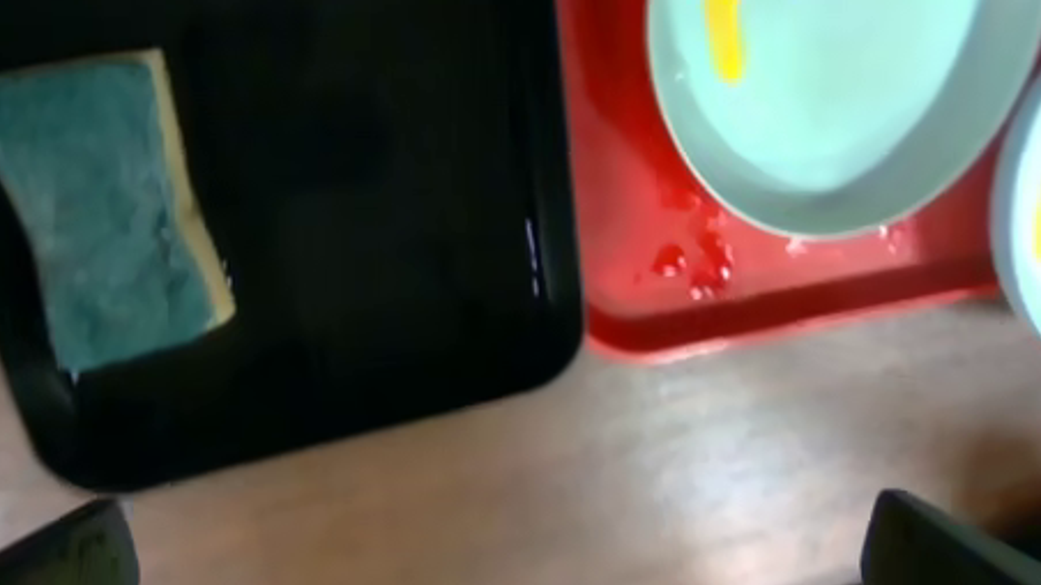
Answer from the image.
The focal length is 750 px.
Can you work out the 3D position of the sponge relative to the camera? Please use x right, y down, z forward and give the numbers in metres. [-0.122, -0.021, 0.225]
